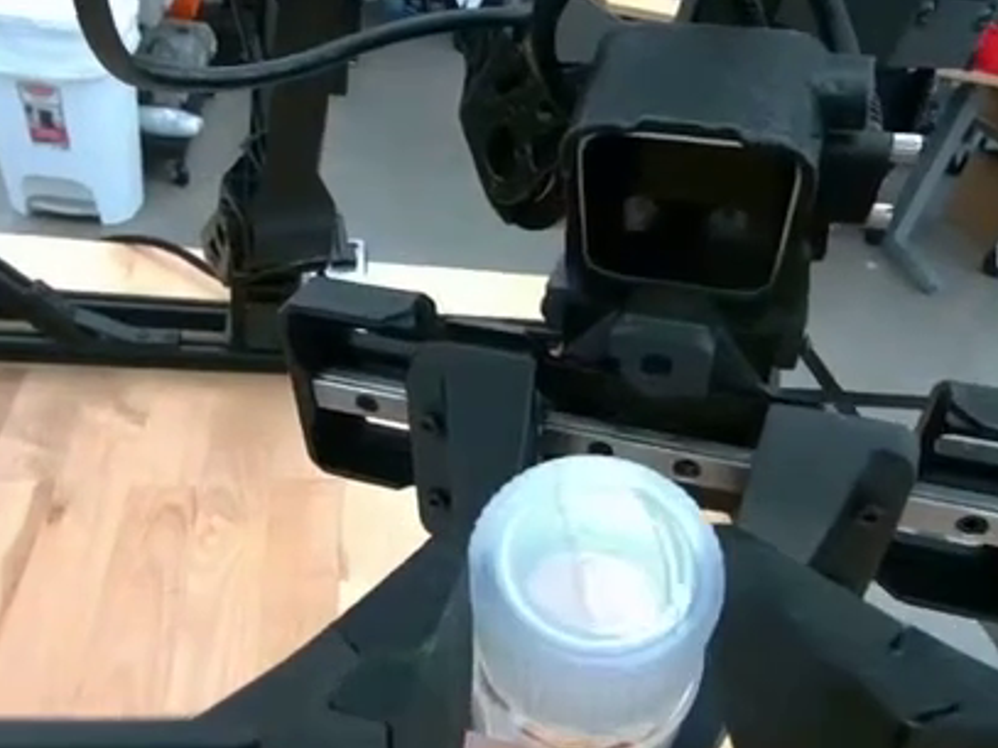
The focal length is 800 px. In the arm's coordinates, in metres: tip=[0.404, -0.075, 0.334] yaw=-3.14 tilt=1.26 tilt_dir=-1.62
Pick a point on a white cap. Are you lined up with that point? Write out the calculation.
White cap: at (597, 567)
Where the gripper would land if lowered straight down: (583, 556)
Gap right in the image ≈ -0.001 m
Gap up in the image ≈ -0.009 m
Image right, in the arm's axes = (cos(yaw), sin(yaw)) = (cos(-3.14), sin(-3.14)) = (-1.000, -0.002)
Image up, in the arm's axes = (-sin(yaw), cos(yaw)) = (0.002, -1.000)
Move = gap right · image right + gap up · image up = -0.001 · (-1.000, -0.002) + (-0.009) · (0.002, -1.000) = (0.001, 0.009) m
New position = tip + move = (0.404, -0.075) + (0.001, 0.009) = (0.405, -0.066) m
Length of the move = √(0.001² + 0.009²) = 0.009 m
Lined up (within 0.02 m)? 0.009 < 0.02, so yes
